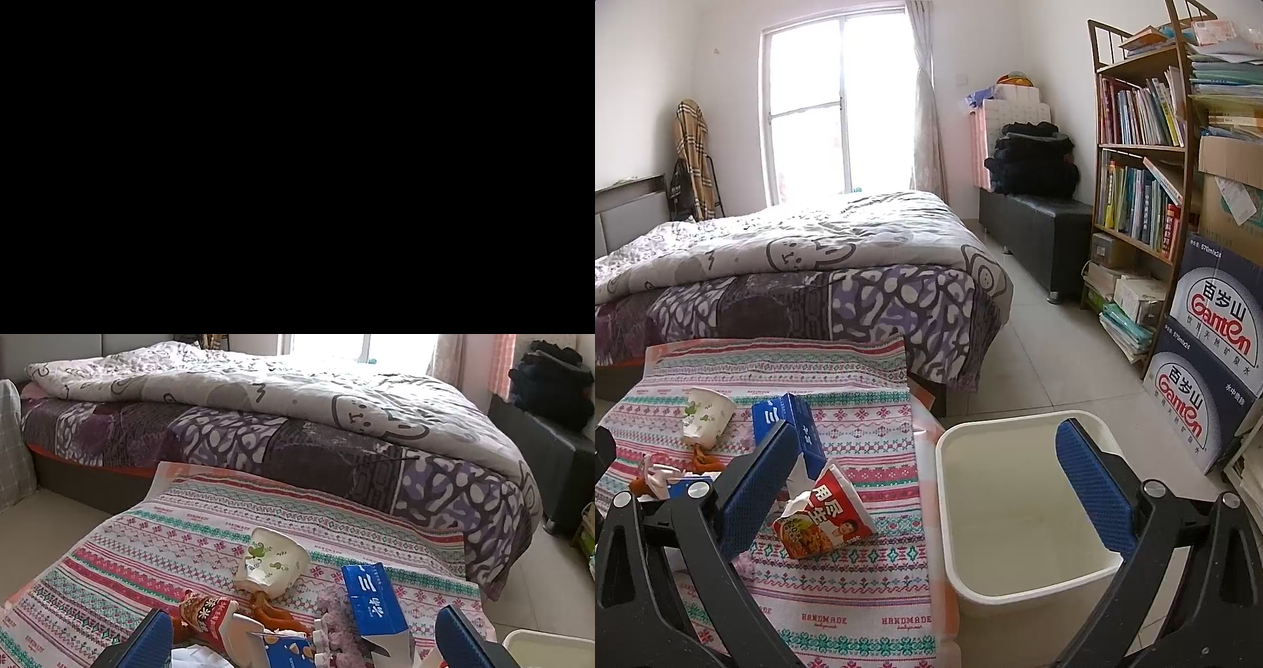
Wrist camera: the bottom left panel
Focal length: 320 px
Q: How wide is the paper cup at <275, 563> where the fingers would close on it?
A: 0.073 meters or so.
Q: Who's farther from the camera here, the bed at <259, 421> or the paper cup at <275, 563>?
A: The bed, I'd say.
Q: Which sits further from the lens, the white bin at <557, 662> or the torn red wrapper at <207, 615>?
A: The more distant is the white bin.
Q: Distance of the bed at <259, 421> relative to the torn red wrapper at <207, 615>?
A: About 0.513 meters apart.
